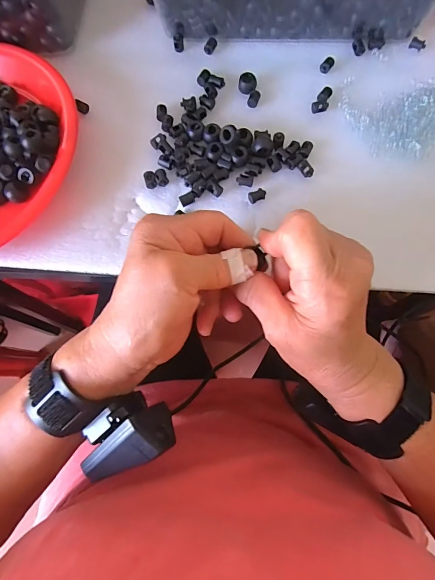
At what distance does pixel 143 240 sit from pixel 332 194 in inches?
7.39

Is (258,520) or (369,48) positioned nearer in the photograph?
(258,520)

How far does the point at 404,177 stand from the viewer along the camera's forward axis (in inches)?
12.23

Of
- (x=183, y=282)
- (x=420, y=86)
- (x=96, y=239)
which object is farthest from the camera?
(x=420, y=86)

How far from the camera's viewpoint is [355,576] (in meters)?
0.187

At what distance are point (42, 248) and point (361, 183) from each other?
0.279 meters

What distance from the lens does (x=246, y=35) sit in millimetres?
350

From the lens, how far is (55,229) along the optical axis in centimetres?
29.1

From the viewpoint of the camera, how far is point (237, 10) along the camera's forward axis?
0.321 metres

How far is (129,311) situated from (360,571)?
188 mm

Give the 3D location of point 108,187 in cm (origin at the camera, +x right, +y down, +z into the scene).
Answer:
(-9.4, -8.9, 30.7)

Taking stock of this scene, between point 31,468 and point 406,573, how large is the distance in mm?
234

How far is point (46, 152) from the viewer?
0.288m

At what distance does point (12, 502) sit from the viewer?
23.9cm

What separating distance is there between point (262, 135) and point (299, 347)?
0.198m

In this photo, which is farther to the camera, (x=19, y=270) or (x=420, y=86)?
(x=420, y=86)

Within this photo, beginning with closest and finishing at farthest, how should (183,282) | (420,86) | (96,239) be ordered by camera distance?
(183,282) → (96,239) → (420,86)

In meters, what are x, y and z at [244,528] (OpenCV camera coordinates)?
(0.016, 0.141, 0.210)

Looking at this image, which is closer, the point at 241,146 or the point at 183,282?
the point at 183,282

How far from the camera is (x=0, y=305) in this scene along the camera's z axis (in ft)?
2.634

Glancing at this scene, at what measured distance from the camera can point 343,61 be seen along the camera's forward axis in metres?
0.344

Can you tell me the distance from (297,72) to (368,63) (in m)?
0.069

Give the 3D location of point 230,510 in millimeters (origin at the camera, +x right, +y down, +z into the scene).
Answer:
(8, 137, 221)
